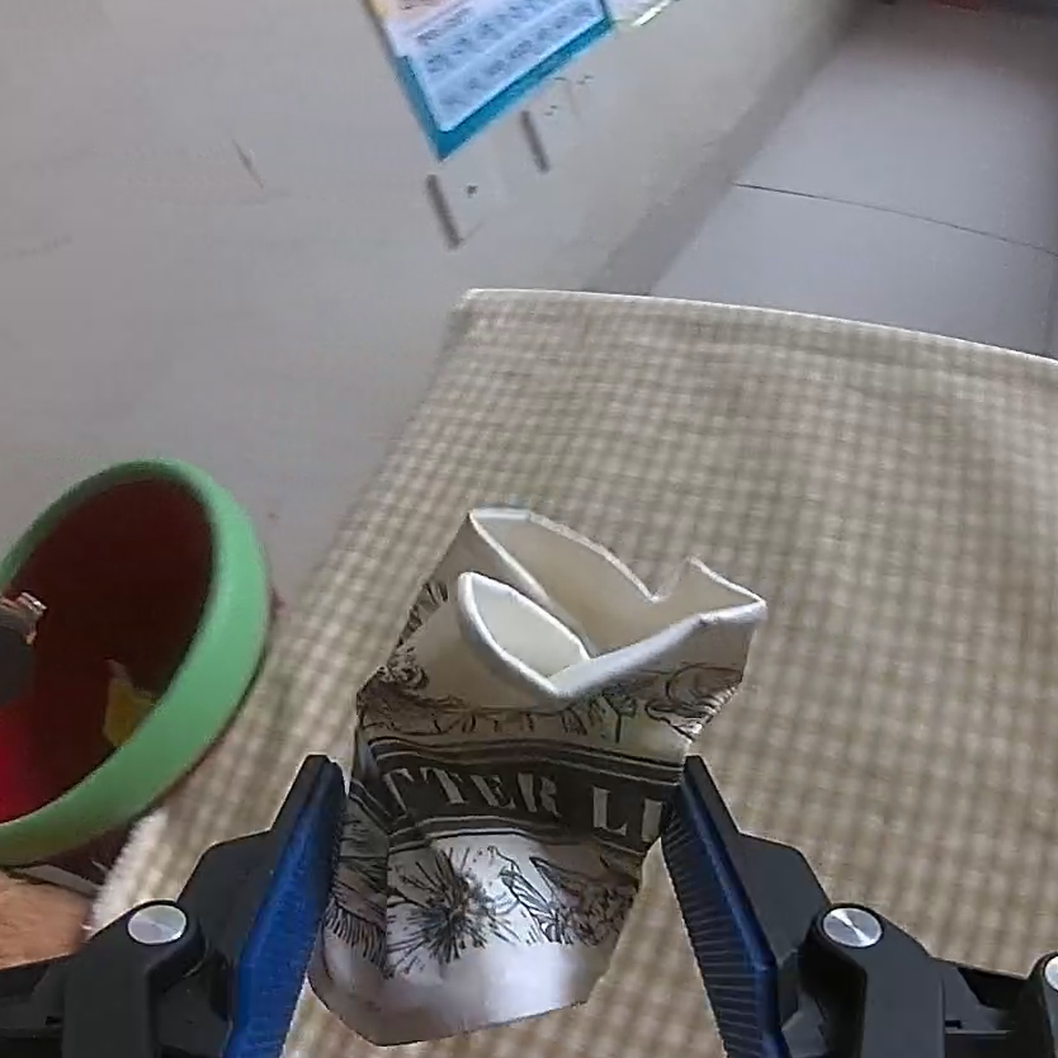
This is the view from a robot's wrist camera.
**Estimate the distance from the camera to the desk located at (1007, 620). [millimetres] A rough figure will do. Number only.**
254

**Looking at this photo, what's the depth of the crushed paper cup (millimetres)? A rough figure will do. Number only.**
108

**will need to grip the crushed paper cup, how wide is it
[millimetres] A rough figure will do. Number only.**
49

